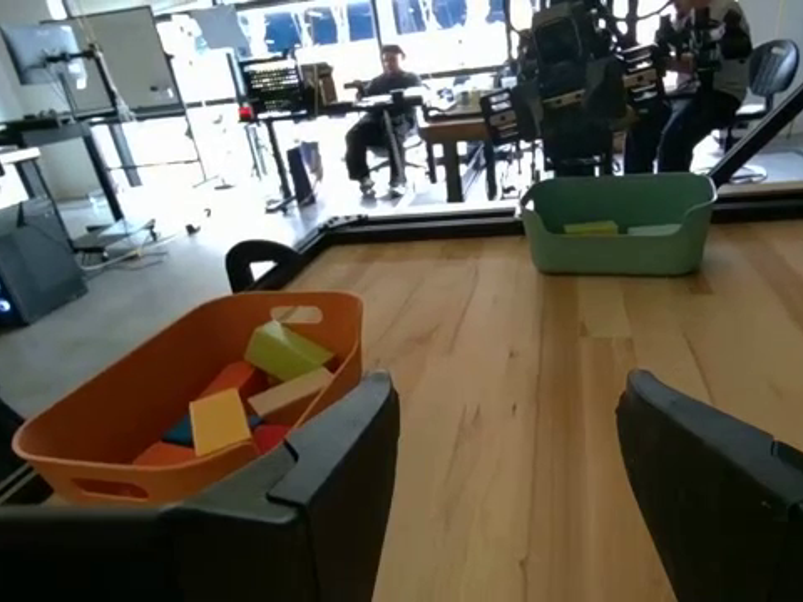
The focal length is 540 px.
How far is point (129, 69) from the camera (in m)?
2.920
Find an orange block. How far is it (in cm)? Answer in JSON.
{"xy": [219, 428], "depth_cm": 30.1}
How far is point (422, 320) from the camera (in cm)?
46.6
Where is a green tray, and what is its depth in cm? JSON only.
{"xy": [658, 206], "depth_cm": 54.5}
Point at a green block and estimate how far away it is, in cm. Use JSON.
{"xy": [281, 353], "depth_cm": 39.6}
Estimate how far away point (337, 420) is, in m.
0.082
